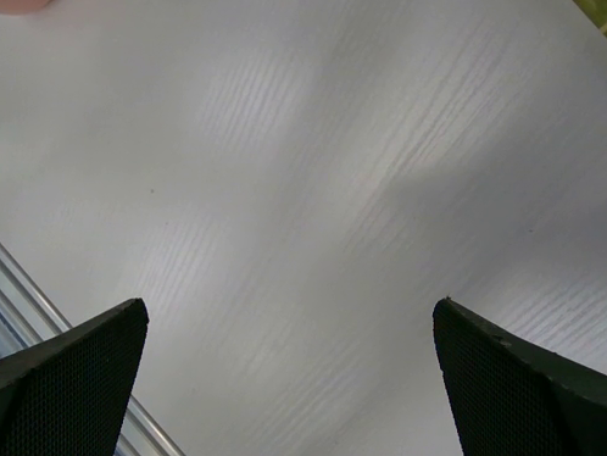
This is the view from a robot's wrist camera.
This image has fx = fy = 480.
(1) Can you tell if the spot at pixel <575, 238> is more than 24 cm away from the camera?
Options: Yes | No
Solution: No
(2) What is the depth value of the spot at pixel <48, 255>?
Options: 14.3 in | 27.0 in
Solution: 14.3 in
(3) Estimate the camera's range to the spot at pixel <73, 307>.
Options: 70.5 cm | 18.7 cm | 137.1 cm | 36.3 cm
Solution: 36.3 cm
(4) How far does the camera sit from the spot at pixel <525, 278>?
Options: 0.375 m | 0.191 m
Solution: 0.191 m
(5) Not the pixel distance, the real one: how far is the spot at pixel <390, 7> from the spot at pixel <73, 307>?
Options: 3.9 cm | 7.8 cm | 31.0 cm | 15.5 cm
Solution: 31.0 cm
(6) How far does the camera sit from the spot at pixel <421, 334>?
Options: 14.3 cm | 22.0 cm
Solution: 22.0 cm
